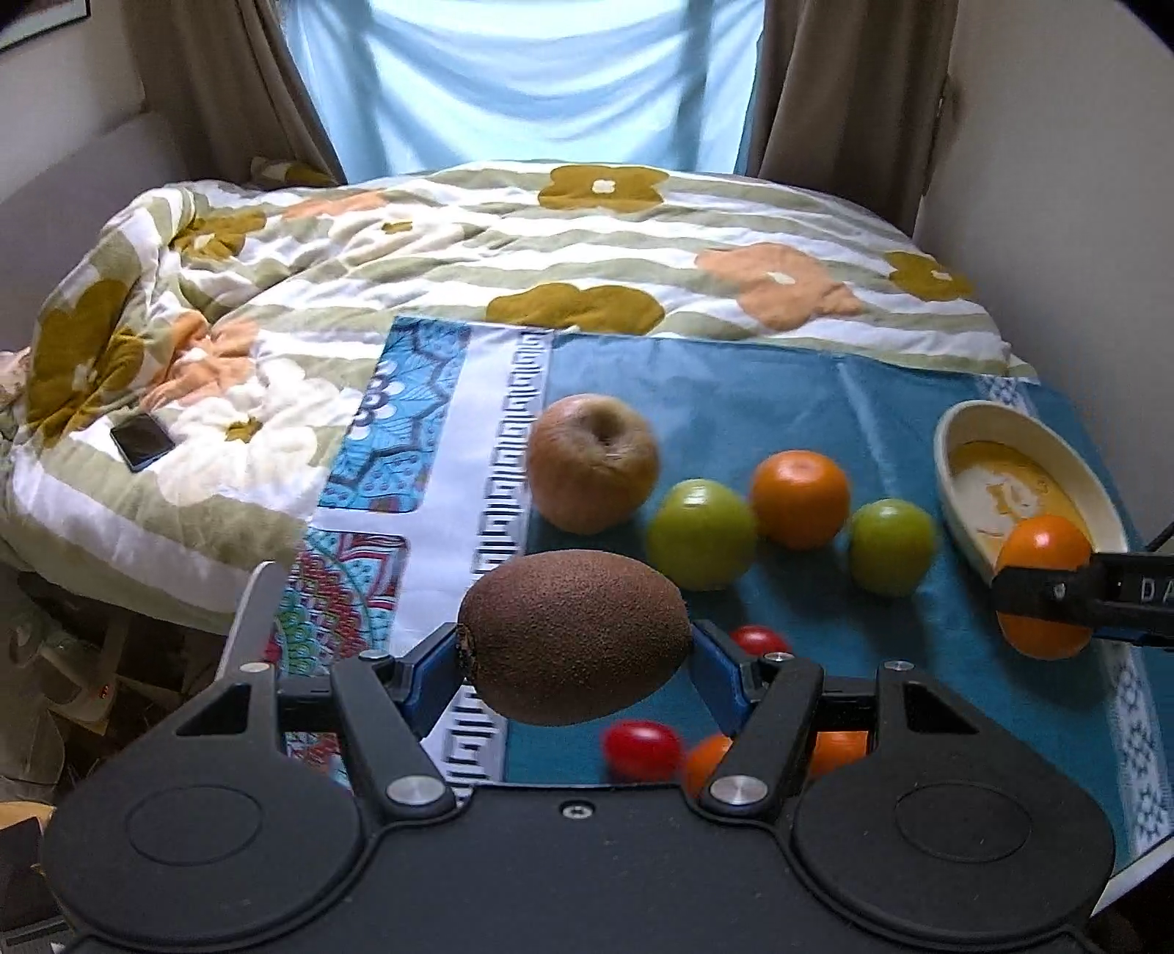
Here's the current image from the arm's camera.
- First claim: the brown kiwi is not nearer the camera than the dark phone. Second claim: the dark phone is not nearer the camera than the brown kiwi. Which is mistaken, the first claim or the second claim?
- The first claim.
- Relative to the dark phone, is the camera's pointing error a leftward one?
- No.
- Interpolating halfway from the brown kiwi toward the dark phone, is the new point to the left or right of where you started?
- Left.
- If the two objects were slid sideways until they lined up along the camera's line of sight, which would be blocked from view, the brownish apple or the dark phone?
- The dark phone.
